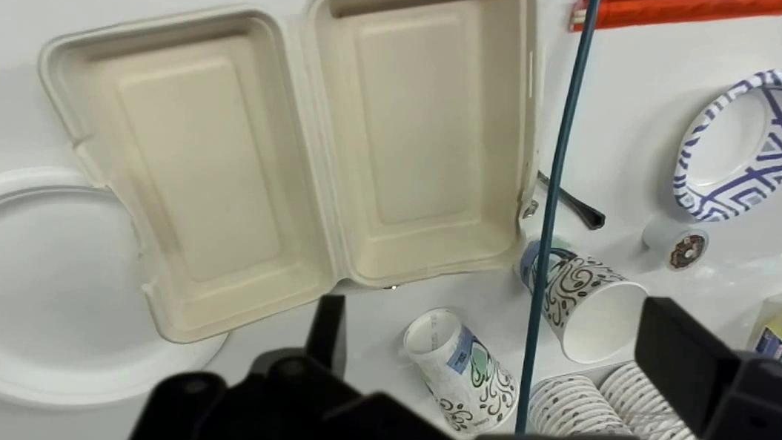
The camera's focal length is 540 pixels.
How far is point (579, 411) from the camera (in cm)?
63.5
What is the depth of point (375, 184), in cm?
45.9
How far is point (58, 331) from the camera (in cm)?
44.5
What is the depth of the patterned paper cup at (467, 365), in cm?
53.3
